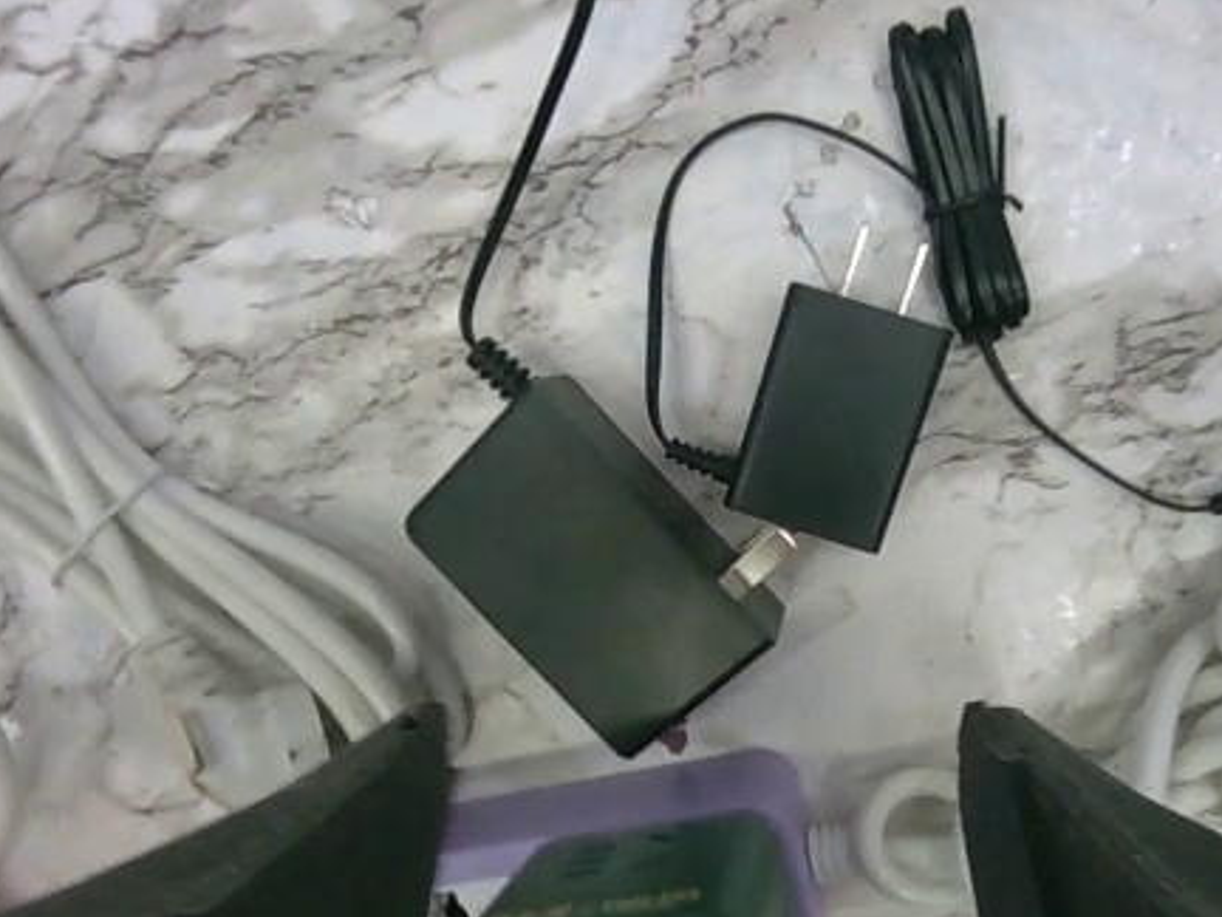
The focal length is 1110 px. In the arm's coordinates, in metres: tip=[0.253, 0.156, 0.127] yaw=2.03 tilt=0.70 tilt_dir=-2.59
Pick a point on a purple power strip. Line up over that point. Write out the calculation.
Purple power strip: at (499, 830)
Where the gripper would land: (770, 608)
Offset right in the image ≈ -0.063 m
Offset up in the image ≈ -0.054 m
Image right, in the arm's axes = (cos(yaw), sin(yaw)) = (cos(2.03), sin(2.03)) = (-0.443, 0.896)
Image up, in the arm's axes = (-sin(yaw), cos(yaw)) = (-0.896, -0.443)
Move = offset right · image right + offset up · image up = -0.063 · (-0.443, 0.896) + (-0.054) · (-0.896, -0.443) = (0.076, -0.033) m
Target = tip + move = (0.253, 0.156) + (0.076, -0.033) = (0.329, 0.123) m
Length of the move = √(0.076² + (-0.033)²) = 0.083 m
Lined up before moving (within 0.02 m)? 0.083 ≥ 0.02, so no
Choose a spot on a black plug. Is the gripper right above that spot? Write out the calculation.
Black plug: at (850, 369)
Where the gripper would land: (770, 608)
Offset right in the image ≈ 0.018 m
Offset up in the image ≈ 0.049 m
Image right, in the arm's axes = (cos(yaw), sin(yaw)) = (cos(2.03), sin(2.03)) = (-0.443, 0.896)
Image up, in the arm's axes = (-sin(yaw), cos(yaw)) = (-0.896, -0.443)
Move = offset right · image right + offset up · image up = 0.018 · (-0.443, 0.896) + 0.049 · (-0.896, -0.443) = (-0.052, -0.006) m
Target = tip + move = (0.253, 0.156) + (-0.052, -0.006) = (0.201, 0.150) m
Length of the move = √((-0.052)² + (-0.006)²) = 0.052 m
Lined up (within 0.02 m)? 0.052 ≥ 0.02, so no
